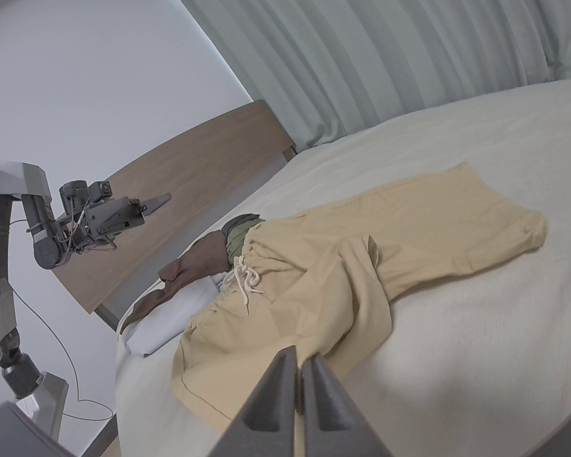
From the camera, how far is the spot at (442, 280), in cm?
Roughly 17 centimeters.
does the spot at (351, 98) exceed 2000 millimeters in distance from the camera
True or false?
false
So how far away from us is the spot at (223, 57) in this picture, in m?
The depth is 1.19 meters.
